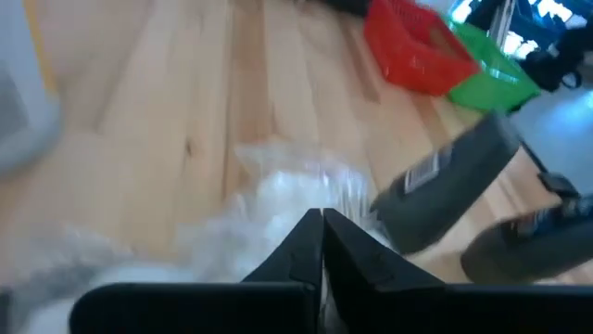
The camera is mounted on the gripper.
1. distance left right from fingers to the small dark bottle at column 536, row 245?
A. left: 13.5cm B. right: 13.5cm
B.
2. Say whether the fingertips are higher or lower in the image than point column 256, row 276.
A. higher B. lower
A.
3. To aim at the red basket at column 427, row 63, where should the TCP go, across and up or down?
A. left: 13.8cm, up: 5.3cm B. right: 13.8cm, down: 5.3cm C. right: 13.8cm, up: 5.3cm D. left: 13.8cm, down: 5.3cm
C.
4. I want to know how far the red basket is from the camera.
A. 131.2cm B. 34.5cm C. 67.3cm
B.
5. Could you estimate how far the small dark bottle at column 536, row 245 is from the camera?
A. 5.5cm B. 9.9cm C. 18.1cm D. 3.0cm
C.
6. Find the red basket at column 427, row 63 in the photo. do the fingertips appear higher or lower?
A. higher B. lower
B.
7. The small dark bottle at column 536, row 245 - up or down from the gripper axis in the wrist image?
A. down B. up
A.
